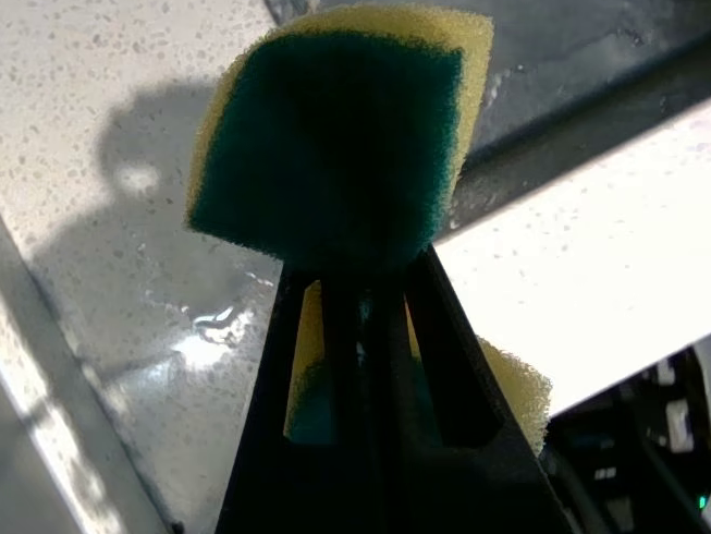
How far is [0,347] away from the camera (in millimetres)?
272

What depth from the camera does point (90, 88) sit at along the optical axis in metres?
0.309

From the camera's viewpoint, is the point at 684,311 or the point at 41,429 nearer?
the point at 41,429

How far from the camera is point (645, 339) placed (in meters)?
0.346

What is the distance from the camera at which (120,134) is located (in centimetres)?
31.1

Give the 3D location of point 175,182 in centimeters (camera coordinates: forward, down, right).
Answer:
(31.5, -3.9, -8.2)

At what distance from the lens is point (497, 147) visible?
542 millimetres

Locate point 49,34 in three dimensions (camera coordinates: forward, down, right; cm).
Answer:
(30.5, -10.5, -13.9)

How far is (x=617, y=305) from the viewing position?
34.4cm

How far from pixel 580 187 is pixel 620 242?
32 mm

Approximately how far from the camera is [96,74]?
309mm

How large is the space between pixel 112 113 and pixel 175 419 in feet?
0.468

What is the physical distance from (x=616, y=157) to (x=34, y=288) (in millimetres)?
275

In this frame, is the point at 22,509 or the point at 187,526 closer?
the point at 22,509

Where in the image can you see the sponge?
(339,138)

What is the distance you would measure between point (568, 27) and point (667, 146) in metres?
0.261

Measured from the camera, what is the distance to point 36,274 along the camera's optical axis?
0.310 m
